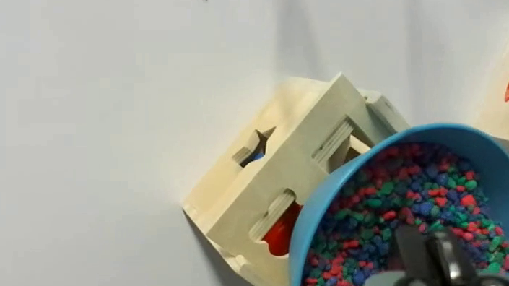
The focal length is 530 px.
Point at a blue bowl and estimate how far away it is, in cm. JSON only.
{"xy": [501, 185], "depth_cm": 33.8}
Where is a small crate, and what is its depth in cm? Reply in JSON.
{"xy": [321, 123], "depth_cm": 32.3}
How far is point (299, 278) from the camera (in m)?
0.26
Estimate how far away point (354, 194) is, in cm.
28.7
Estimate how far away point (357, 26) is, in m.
0.45
